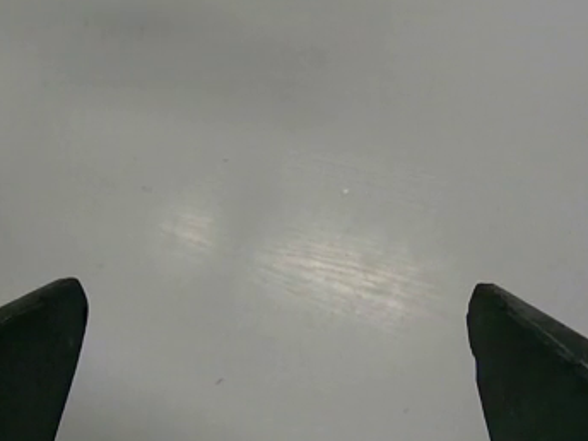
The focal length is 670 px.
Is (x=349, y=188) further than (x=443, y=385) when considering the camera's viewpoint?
Yes

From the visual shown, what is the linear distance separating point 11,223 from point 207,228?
202 millimetres

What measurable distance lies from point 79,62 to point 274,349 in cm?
33.0

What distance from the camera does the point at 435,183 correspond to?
1.633ft

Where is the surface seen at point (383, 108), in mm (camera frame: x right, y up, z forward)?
(70, 87, 522)

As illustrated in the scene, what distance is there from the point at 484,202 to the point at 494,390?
0.37 meters

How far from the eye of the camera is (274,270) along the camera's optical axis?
1.726ft

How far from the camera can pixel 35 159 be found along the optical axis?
0.62 metres

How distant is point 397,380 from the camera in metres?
0.48

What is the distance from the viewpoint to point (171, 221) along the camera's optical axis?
0.56 m

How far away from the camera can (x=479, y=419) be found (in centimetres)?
45.7

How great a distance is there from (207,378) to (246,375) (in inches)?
1.31

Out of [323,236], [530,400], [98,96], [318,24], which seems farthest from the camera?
[98,96]

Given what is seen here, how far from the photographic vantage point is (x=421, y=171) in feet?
1.65

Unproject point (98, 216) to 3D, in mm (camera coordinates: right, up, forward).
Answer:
(-171, 4, 589)

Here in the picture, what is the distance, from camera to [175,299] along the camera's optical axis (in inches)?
21.60

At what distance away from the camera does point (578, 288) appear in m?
0.45

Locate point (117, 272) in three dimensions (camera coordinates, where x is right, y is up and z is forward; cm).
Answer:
(-15.0, -4.4, 57.2)

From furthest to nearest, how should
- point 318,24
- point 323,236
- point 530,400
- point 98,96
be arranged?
point 98,96 > point 318,24 > point 323,236 > point 530,400

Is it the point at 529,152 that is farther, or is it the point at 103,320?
the point at 103,320

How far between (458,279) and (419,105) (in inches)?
5.37

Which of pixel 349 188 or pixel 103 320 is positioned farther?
pixel 103 320

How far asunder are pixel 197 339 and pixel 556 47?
35.2 cm
